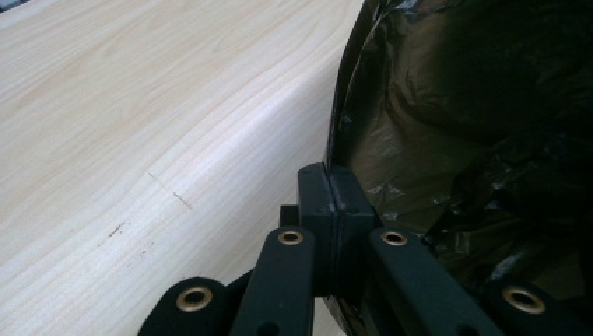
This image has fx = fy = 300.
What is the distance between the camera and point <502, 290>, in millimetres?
Roughly 58 millimetres.
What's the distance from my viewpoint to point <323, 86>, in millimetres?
It's roughly 285 millimetres from the lens.
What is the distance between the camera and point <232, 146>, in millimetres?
It's about 247 millimetres away.
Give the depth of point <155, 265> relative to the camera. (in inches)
Maybe 7.9 inches.
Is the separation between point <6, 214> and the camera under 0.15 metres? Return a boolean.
False
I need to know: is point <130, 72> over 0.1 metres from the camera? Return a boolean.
True
